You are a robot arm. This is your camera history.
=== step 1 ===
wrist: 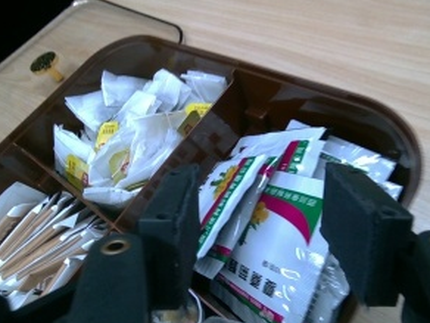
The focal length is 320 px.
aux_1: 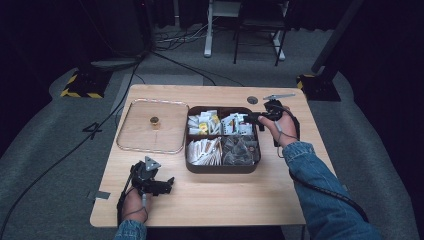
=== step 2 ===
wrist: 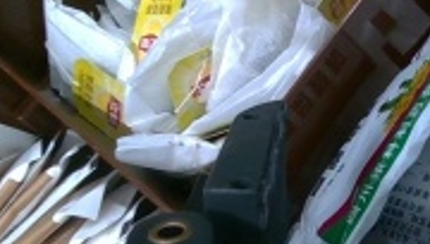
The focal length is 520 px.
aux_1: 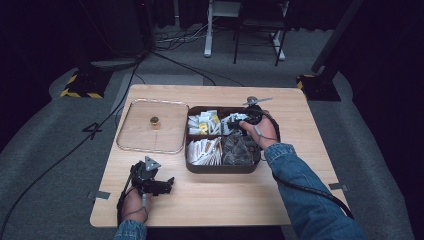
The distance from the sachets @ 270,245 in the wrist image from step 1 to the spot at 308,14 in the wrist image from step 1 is 9.7 in.
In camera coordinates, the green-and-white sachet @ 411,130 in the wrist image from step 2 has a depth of 4.8 in.
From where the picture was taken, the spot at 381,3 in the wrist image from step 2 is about 5.7 in away.
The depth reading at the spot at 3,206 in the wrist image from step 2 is 7.5 in.
